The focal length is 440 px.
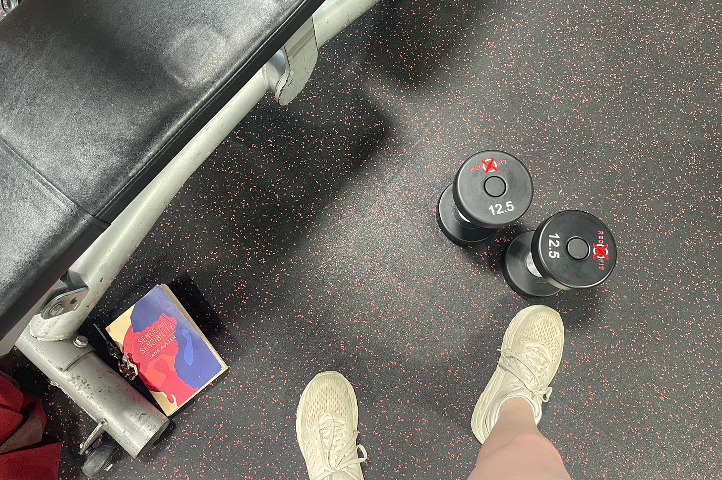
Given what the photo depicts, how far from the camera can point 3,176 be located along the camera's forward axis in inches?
18.1

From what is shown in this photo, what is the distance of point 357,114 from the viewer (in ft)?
3.34

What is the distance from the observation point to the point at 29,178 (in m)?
0.46

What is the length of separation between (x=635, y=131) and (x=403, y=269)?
2.09ft

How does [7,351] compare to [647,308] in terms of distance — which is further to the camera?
[647,308]

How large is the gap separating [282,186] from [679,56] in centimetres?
100

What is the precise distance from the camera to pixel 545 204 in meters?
1.00

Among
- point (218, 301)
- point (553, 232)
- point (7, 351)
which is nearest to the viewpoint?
point (7, 351)

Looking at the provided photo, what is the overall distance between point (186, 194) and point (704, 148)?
1.20 metres

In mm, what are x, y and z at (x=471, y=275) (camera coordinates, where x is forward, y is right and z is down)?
(979, 245, 79)

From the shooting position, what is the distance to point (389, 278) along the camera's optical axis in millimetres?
977

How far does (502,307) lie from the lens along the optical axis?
98 cm

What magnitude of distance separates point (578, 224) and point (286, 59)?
581 millimetres

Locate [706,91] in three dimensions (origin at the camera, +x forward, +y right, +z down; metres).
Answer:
(1.05, 0.83, -0.35)

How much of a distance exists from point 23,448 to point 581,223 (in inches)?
43.9

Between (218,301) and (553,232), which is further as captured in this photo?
(218,301)

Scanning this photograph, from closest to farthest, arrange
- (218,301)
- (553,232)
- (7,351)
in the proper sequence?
(7,351) → (553,232) → (218,301)

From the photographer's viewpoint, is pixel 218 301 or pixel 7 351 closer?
pixel 7 351

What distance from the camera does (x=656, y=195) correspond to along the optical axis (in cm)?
101

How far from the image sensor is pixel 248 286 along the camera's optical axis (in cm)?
97

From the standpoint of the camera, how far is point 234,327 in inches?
37.8

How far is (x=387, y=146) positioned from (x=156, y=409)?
2.43 feet

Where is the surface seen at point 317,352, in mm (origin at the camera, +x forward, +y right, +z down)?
(958, -94, 244)
